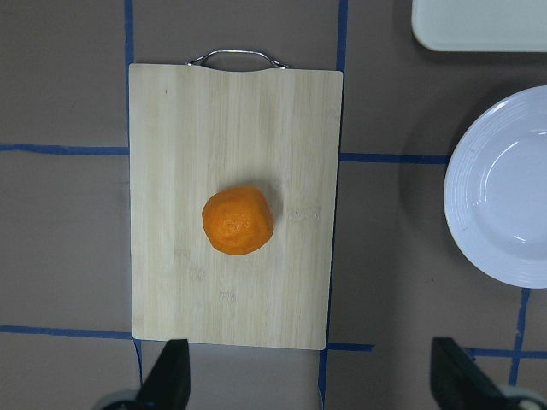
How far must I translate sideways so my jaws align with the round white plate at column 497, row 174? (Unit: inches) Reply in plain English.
The left-right offset of the round white plate at column 497, row 174 with respect to the end effector is 9.4 in to the right.
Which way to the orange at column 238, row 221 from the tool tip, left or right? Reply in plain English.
Measured against the claw, the orange at column 238, row 221 lies left.
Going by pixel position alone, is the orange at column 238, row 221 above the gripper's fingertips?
Yes.
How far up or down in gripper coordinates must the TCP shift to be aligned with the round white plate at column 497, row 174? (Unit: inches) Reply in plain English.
For the arm to point straight at the round white plate at column 497, row 174, its up/down shift in the gripper frame is 2.4 in up.
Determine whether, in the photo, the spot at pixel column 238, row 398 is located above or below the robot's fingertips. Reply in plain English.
In the photo, the spot at pixel column 238, row 398 is below the robot's fingertips.
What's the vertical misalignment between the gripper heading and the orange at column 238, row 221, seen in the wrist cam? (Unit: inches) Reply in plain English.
Measured in the wrist cam image, the orange at column 238, row 221's vertical distance from the end effector's aim line is 0.6 in up.
